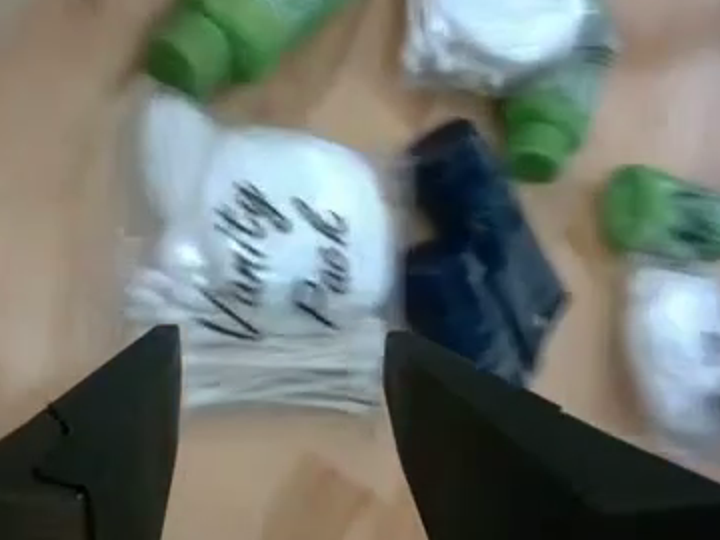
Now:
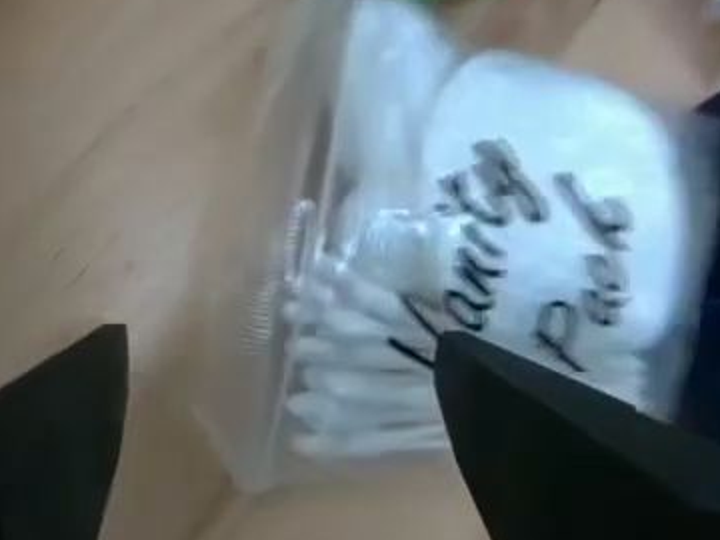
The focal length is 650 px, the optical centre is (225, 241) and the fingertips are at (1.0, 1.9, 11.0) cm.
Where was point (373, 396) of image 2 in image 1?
[200, 364]
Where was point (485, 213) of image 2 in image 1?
[249, 230]
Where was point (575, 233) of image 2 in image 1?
[311, 236]
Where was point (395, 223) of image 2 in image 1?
[192, 243]
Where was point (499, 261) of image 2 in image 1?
[263, 260]
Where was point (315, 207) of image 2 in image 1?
[140, 239]
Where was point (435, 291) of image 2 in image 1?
[225, 285]
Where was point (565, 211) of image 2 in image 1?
[302, 222]
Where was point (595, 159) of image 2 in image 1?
[318, 189]
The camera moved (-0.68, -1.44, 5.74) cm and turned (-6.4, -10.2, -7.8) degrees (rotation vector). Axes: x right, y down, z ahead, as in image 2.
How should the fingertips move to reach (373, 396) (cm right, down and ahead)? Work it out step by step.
Match in image 1: (200, 364)
Lens distortion: small
Without the rotation = (200, 364) rotated by (6.4, 10.2, 7.8) degrees = (304, 294)
Shift in y = 294 - 396 = -102 px
Pixels from centre = 294 - 241 = 53 px
Depth = (focal length * move down - pixels from centre * move ahead) / shift = (650 * (-1.44) - 53 * 5.74) / (-102) = (-936 - 304.22) / (-102) = -1240.22 / (-102) = 12.2 cm
Right of the camera = (x - centre x) * depth / focal length = (373 - 225) * 12.2 / 650 = 2.8 cm
Down from the camera = (y - centre y) * depth / focal length = (396 - 241) * 12.2 / 650 = 2.9 cm
From the fingertips = (right, down, depth) - fingertips = (2.8, 2.9, 12.2) - (1.0, 1.9, 11.0) = (1.8, 1.0, 1.2) cm
Would the fingertips close on that exact spot? maybe
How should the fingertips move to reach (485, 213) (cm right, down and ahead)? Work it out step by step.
Match in image 1: (249, 230)
Lens distortion: small
Without the rotation = (249, 230) rotated by (6.4, 10.2, 7.8) degrees = (374, 167)
Shift in x = 374 - 485 = -111 px
Pixels from centre = 374 - 225 = 149 px
Depth = (focal length * move right - pixels from centre * move ahead) / shift = (650 * (-0.68) - 149 * 5.74) / (-111) = (-442 - 855.26) / (-111) = -1297.26 / (-111) = 11.7 cm
Right of the camera = (x - centre x) * depth / focal length = (485 - 225) * 11.7 / 650 = 4.7 cm
Down from the camera = (y - centre y) * depth / focal length = (213 - 241) * 11.7 / 650 = -0.5 cm
From the fingertips = (right, down, depth) - fingertips = (4.7, -0.5, 11.7) - (1.0, 1.9, 11.0) = (3.7, -2.4, 0.7) cm
Would the fingertips close on that exact spot? no
